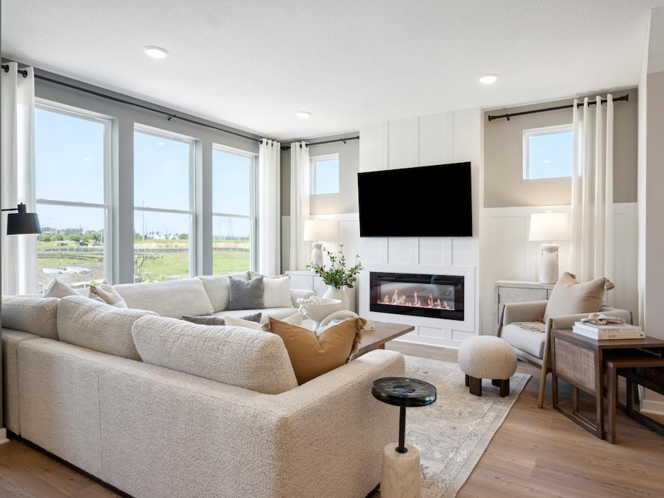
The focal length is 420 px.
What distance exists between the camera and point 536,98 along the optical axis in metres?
4.41

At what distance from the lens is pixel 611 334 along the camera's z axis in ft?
8.28

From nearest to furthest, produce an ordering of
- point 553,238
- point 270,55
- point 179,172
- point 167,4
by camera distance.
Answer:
point 167,4
point 270,55
point 553,238
point 179,172

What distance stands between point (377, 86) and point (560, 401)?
3164 mm

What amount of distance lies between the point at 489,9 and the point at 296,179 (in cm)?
385

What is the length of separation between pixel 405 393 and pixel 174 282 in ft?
11.1

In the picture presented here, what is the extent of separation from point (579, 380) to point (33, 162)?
455 centimetres

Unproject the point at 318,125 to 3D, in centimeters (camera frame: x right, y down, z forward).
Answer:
(-18, -163, 557)

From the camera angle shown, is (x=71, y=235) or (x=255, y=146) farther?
(x=255, y=146)

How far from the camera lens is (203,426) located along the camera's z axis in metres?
1.55

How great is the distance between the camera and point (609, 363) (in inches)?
95.2

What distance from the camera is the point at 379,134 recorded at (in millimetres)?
5355

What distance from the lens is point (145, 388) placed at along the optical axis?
1.75 meters

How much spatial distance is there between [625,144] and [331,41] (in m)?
3.13

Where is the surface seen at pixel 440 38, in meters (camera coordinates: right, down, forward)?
(0.80, -1.56, 3.08)

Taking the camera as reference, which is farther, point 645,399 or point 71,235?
point 71,235

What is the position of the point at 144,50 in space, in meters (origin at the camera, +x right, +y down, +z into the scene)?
(-1.48, -1.57, 3.40)

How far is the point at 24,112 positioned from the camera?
11.9 feet

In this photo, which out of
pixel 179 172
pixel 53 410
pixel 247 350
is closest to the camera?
pixel 247 350

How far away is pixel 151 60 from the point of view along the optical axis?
11.9 ft

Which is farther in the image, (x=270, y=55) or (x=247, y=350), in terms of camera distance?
(x=270, y=55)

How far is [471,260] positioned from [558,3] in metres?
2.72

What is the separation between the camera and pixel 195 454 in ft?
5.17
